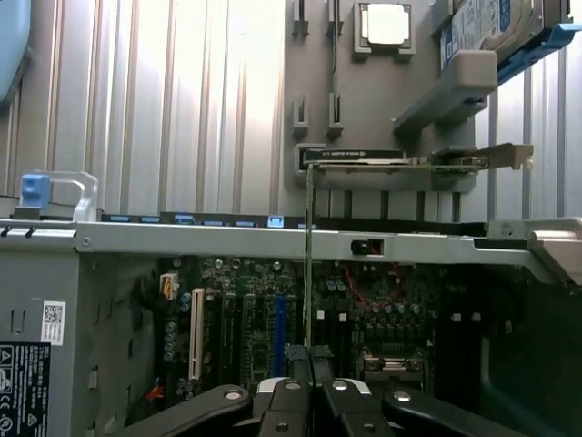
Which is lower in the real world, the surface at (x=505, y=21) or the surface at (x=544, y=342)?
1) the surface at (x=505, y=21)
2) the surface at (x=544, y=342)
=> 2
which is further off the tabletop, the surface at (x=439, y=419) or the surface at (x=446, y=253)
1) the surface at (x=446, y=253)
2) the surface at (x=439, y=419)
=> 2
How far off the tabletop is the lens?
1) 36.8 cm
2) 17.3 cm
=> 1
